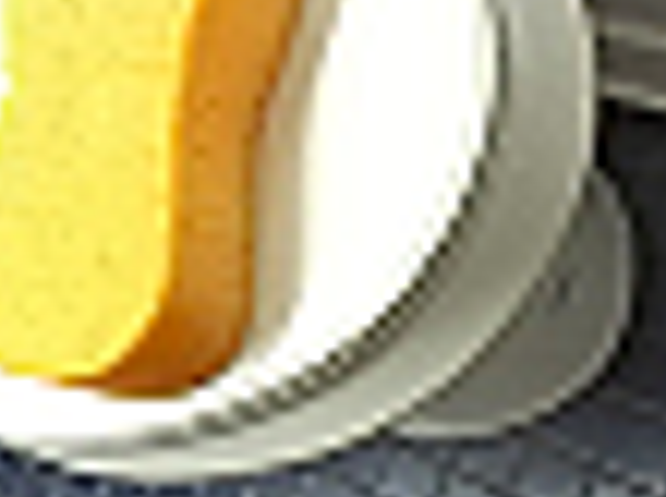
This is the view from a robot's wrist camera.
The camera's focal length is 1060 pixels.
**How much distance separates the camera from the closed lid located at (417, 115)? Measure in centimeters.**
42.1

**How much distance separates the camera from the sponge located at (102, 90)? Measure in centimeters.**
41.8

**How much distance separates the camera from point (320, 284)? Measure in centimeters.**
42.2

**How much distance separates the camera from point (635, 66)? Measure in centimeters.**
83.0

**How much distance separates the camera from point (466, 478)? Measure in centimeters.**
85.4

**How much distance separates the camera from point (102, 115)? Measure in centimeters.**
41.5

